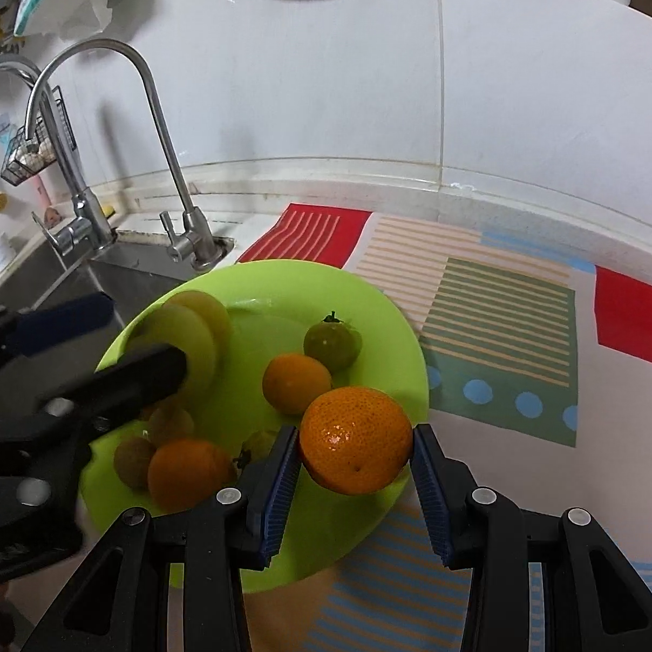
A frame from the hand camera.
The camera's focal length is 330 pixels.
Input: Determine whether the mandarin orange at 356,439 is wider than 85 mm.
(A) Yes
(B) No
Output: (B) No
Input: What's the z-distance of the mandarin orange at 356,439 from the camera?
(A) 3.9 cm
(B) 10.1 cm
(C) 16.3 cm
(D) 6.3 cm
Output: (B) 10.1 cm
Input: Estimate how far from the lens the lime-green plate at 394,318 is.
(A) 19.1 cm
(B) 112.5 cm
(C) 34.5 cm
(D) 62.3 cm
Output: (A) 19.1 cm
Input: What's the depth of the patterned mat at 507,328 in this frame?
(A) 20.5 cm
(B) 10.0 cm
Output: (A) 20.5 cm
